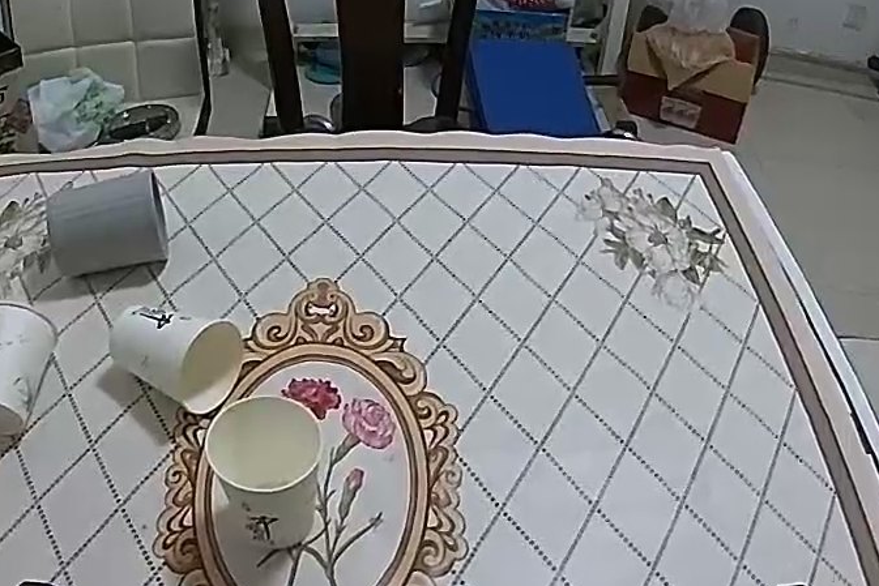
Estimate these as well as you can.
**Question:** If the photo were rotated 180 degrees, which side of the grey cup @ <109, 223> would the upright paper cup @ <265, 466> be on, right or left?
**Answer:** Left.

**Question:** From the camera, which is not to the left of the other, the upright paper cup @ <265, 466> or the grey cup @ <109, 223>?
**Answer:** The upright paper cup.

**Question:** Taking the top-left corner as the origin, which would have the maximum y pixel coordinate, the upright paper cup @ <265, 466> or the grey cup @ <109, 223>?
**Answer:** The upright paper cup.

**Question:** Suppose someone pokes the white paper cup @ <171, 355> so it slides right in the picture; does it go toward the centre or away from the centre of the frame?
**Answer:** Toward the centre.

